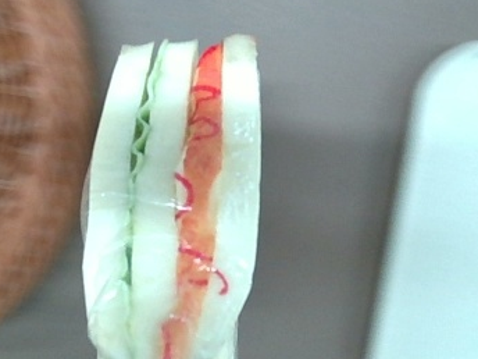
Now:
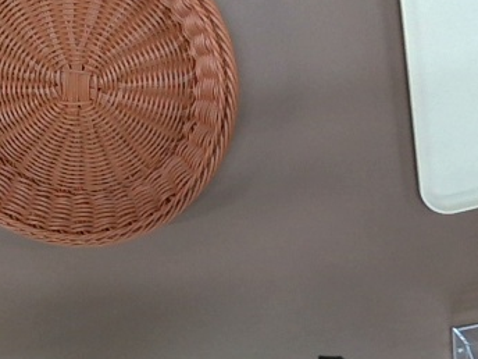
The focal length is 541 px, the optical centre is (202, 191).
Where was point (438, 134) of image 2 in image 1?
[415, 334]
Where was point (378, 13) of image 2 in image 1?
[373, 117]
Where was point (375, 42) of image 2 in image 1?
[355, 163]
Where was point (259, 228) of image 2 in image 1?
out of view
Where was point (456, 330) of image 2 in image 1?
out of view
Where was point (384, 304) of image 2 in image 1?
out of view
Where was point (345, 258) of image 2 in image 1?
out of view
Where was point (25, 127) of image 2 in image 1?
out of view
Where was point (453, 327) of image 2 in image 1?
out of view
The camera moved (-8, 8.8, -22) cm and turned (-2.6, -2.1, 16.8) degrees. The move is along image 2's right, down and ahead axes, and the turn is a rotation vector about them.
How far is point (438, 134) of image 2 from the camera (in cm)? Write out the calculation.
Same point in image 1: (415, 334)
Lens distortion: small
Corrected for the turn = (415, 334) rotated by (2.6, 2.1, -16.8) degrees = (465, 240)
Disparity in y = 240 − 134 = 106 px
Pixels from centre = 240 − 191 = 49 px
Depth = (focal length × move down − pixels from centre × move ahead) ÷ disparity = (541 × 8.8 − 49 × (-22)) ÷ 106 = (4760.8 − (-1078)) ÷ 106 = 5838.8 ÷ 106 = 55.1 cm
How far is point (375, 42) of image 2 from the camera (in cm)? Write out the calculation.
Same point in image 1: (355, 163)
Lens distortion: small
Corrected for the turn = (355, 163) rotated by (2.6, 2.1, -16.8) degrees = (359, 92)
Disparity in y = 92 − 42 = 50 px
Pixels from centre = 92 − 191 = -99 px
Depth = (focal length × move down − pixels from centre × move ahead) ÷ disparity = (541 × 8.8 − (-99) × (-22)) ÷ 50 = (4760.8 − 2178) ÷ 50 = 2582.8 ÷ 50 = 51.7 cm
